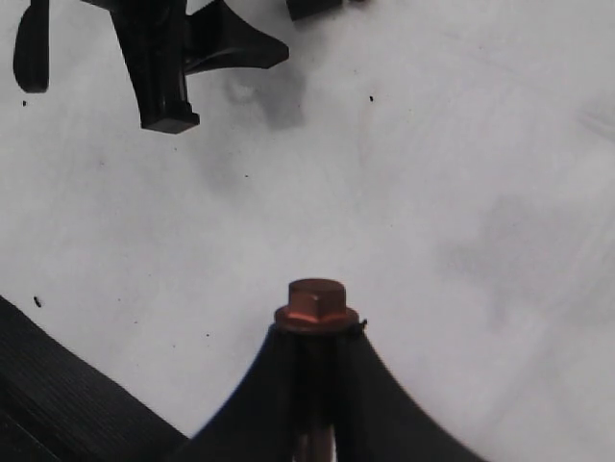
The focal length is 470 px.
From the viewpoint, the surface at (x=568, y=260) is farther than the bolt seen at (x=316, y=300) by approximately 192 millimeters.
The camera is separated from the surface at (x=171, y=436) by 314 millimeters.
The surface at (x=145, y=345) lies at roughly 318 millimeters from the camera.
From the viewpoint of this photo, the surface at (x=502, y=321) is 295 millimeters away.
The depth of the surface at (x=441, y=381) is 298 millimeters.
